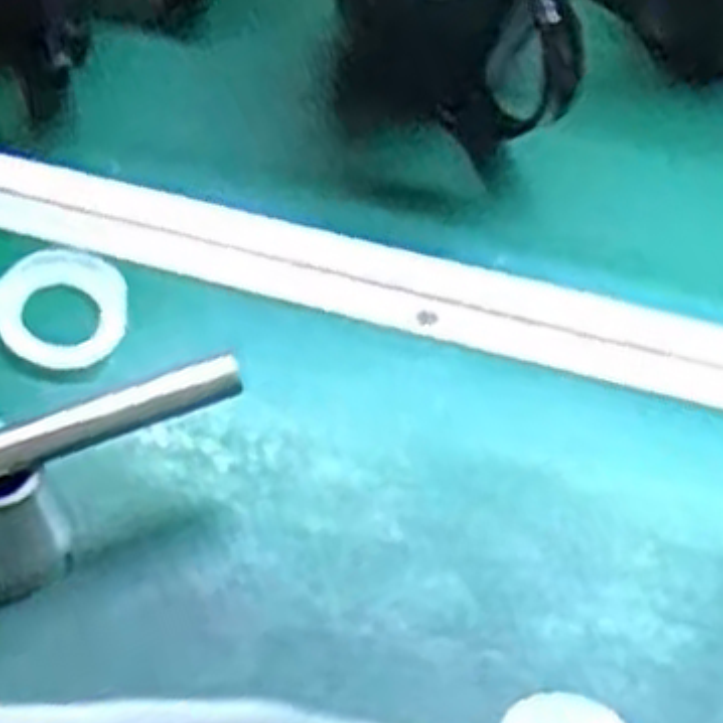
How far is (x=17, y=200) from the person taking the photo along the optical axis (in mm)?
703

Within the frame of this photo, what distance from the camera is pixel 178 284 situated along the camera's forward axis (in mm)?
680

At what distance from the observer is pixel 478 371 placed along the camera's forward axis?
0.680 meters

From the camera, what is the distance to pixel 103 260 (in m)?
0.674

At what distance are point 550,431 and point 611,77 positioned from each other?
226mm

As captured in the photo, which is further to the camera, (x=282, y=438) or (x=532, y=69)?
(x=532, y=69)

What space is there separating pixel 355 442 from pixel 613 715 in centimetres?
15.4

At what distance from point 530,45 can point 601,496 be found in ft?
0.708

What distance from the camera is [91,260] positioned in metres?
0.672

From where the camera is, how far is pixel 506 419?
667mm

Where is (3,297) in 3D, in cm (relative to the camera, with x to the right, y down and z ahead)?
(-16.0, -2.9, 65.0)

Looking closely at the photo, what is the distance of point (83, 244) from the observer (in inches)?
27.51

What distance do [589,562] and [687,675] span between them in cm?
5.8

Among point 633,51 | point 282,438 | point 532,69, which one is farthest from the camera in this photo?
point 633,51

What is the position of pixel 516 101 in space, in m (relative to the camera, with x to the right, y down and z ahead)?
(0.075, -0.127, 0.726)

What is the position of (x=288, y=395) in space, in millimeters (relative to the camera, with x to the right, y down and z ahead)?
(-32, 15, 655)

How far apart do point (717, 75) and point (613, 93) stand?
0.211 ft

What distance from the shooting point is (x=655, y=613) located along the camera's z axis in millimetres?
622

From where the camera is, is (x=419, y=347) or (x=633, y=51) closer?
(x=419, y=347)

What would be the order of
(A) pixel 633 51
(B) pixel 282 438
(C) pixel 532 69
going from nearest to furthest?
(B) pixel 282 438 → (C) pixel 532 69 → (A) pixel 633 51

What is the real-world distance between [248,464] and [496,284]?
0.158 metres

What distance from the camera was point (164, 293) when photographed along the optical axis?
2.210 feet
